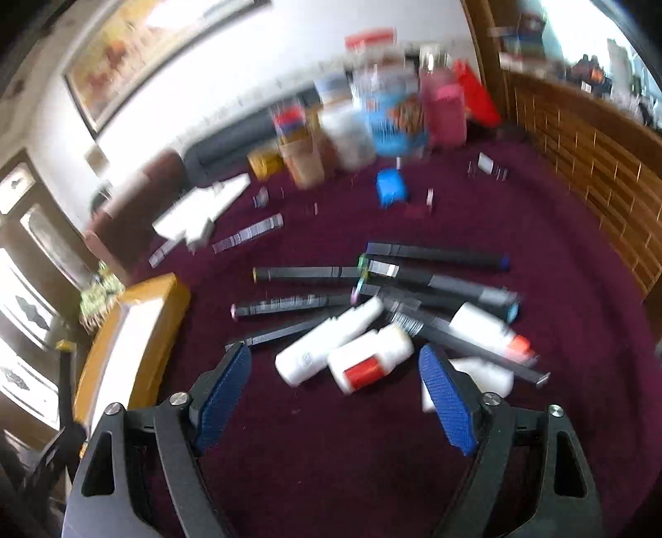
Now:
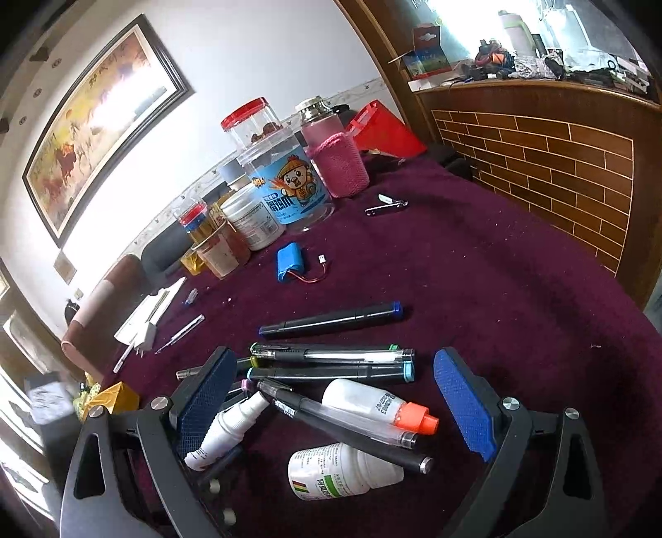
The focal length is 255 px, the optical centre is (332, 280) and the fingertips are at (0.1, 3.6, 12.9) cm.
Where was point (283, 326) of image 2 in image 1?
[396, 249]
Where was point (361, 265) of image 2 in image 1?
[465, 215]
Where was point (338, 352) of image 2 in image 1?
[457, 284]
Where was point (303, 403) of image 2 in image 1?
[433, 321]
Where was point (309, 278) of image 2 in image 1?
[414, 211]
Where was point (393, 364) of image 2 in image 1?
[500, 305]
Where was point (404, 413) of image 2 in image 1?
[516, 342]
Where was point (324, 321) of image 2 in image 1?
[438, 256]
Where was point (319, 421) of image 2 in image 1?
[445, 339]
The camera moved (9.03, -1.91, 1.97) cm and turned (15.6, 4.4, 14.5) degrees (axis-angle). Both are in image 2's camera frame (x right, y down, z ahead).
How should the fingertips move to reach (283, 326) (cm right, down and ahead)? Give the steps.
In image 1: (396, 249)
Lens distortion: small
With the camera's turn undone = (396, 249) rotated by (-15.6, -4.4, -14.5) degrees = (375, 306)
Shift in x = 375 − 283 = 92 px
Pixels from centre = 375 − 332 = 43 px
Depth = (focal length × move right − pixels from centre × move ahead) ÷ shift = (255 × 9.03 − 43 × 1.97) ÷ 92 = (2302.65 − 84.71) ÷ 92 = 2217.94 ÷ 92 = 24.1 cm
Right of the camera ≈ -4.8 cm
Down from the camera ≈ 4.5 cm
From the fingertips = (right, down, depth) − fingertips = (-4.8, 4.5, 24.1) − (0.1, 3.6, 12.9) = (-4.9, 0.9, 11.2) cm
If I closed now, would that point be between the fingertips? no
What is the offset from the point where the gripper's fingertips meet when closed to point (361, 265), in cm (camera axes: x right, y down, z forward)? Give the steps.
In image 1: (465, 215)
Lens distortion: too large to triangulate
Depth ≈ 27.1 cm
Right of the camera = (x − centre x) × depth ÷ focal length = (361 − 332) × 27.1 ÷ 255 = 3.1 cm
Down from the camera = (y − centre y) × depth ÷ focal length = (265 − 280) × 27.1 ÷ 255 = -1.6 cm
From the fingertips = (right, down, depth) − fingertips = (3.1, -1.6, 27.1) − (0.1, 3.6, 12.9) = (3.0, -5.2, 14.2) cm
If I closed now, would that point be between the fingertips? no
